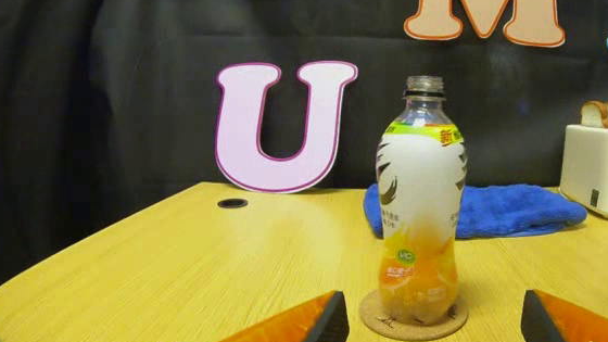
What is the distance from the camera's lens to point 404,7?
1.945 ft

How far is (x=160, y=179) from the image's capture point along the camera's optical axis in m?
0.779

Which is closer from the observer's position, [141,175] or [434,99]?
[434,99]

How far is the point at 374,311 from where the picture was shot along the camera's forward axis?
25.8 cm

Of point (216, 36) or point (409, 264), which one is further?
point (216, 36)

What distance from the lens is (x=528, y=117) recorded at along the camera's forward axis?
22.60 inches

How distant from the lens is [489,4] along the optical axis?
538 mm

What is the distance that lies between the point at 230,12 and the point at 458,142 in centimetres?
65.8

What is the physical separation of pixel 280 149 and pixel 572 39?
667mm

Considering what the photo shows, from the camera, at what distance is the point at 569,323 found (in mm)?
89

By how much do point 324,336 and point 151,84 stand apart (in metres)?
0.786

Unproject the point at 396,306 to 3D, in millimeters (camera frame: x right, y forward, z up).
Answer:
(60, 233, -114)

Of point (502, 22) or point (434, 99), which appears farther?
point (502, 22)

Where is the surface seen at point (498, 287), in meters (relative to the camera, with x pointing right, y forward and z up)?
(0.170, 0.270, -0.129)

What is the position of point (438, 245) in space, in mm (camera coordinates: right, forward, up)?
(83, 206, -56)

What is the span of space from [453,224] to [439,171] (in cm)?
4.6

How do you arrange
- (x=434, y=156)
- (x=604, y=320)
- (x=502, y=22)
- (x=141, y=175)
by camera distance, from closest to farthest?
(x=604, y=320) < (x=434, y=156) < (x=502, y=22) < (x=141, y=175)

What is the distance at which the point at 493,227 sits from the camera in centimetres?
38.5

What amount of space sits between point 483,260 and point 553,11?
59.9cm

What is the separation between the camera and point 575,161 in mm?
466

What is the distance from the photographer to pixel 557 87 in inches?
21.38

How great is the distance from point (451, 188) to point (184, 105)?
67.1 cm

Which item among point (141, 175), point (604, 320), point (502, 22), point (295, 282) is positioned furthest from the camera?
point (141, 175)
